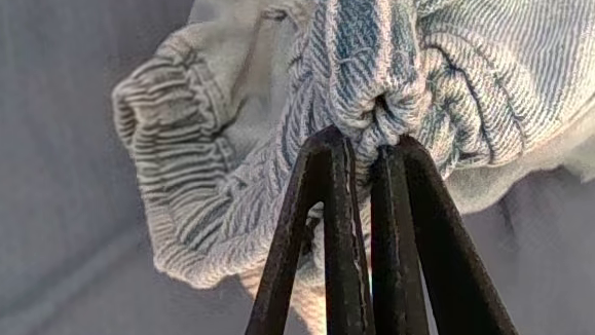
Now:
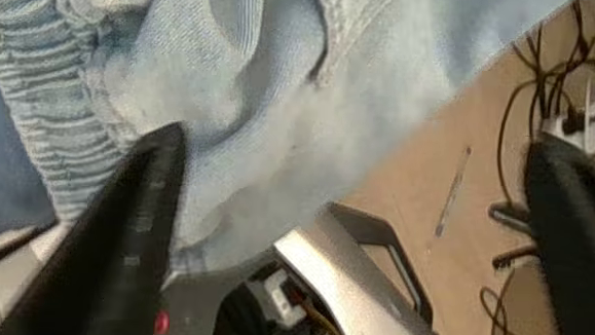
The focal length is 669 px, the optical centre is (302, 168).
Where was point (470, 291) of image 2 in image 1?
out of view
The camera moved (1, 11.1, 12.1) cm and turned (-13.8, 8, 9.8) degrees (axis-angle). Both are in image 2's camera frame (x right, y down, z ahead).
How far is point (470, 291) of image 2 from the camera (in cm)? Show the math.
Match in image 1: out of view, so can't triangulate
Depth ≈ 115.9 cm
